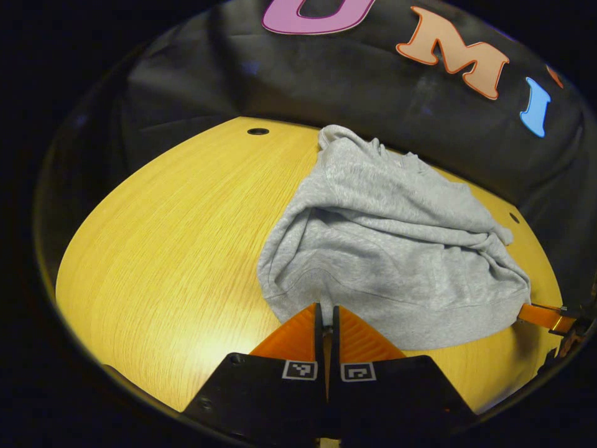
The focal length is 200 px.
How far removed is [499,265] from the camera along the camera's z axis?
18.6 cm

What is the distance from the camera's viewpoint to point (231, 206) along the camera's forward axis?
232mm

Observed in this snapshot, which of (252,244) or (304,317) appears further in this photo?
(252,244)

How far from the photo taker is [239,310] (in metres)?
0.14

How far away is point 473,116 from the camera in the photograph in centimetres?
28.9

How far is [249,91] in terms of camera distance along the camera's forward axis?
17.25 inches

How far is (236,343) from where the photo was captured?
12.3 centimetres

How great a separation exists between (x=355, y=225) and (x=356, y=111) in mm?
386

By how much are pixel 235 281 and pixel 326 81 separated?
51.0 cm

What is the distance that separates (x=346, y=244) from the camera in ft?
0.60

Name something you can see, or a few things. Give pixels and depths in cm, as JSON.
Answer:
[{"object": "wooden table", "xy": [169, 248], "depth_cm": 17.6}]

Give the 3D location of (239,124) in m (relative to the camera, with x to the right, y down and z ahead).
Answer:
(-0.176, -0.309, 0.475)

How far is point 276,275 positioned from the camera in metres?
0.16

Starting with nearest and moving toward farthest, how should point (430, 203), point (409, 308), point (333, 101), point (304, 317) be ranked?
point (304, 317) → point (409, 308) → point (430, 203) → point (333, 101)

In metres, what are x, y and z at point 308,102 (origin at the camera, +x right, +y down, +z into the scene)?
(0.012, -0.358, 0.432)

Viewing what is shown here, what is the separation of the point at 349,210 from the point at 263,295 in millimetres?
136

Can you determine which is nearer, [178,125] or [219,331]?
[219,331]

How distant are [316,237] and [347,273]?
0.05 m
